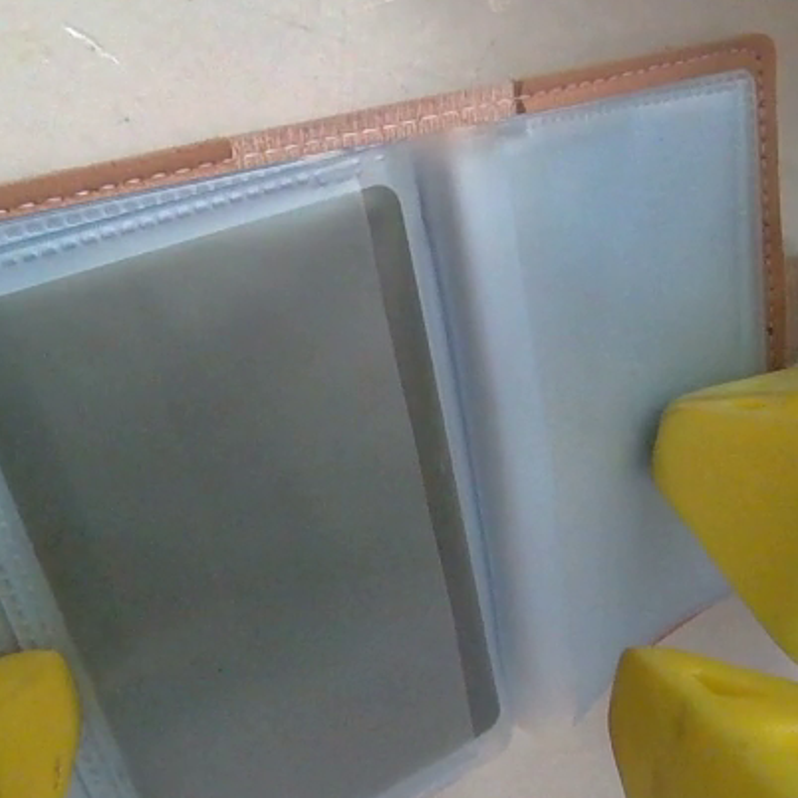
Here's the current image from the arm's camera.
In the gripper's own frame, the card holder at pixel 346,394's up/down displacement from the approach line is 27 millimeters up.
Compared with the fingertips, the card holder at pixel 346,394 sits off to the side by 1 millimeter to the right.
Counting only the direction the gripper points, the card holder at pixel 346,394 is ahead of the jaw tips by 25 millimeters.
